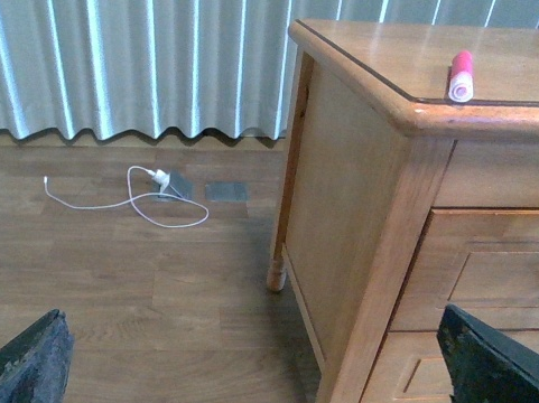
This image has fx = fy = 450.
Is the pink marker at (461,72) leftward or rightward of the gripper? Pretty sure it's right.
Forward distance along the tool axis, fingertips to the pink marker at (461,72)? About 27.7 cm.
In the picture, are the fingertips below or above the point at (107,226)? In the picture, the fingertips are below the point at (107,226).
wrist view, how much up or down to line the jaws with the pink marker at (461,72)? 0.8 cm up in the tool frame.
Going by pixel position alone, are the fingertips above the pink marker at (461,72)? No.
